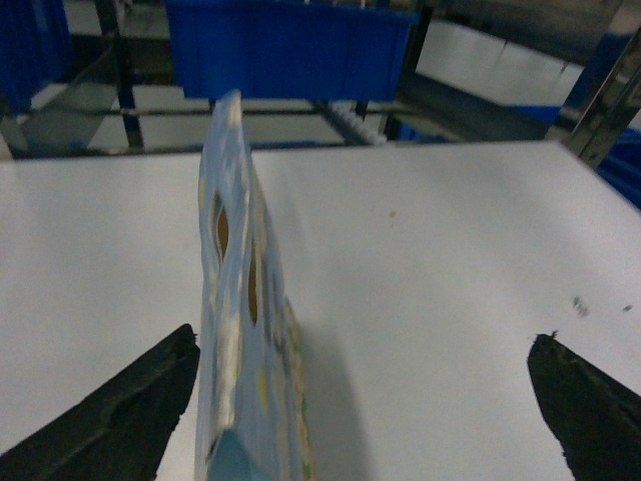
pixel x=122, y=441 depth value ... 7.1 centimetres
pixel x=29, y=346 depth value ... 23.8 centimetres
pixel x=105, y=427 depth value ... 6.6 centimetres
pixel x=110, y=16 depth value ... 87.4 centimetres
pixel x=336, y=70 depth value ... 81.9 centimetres
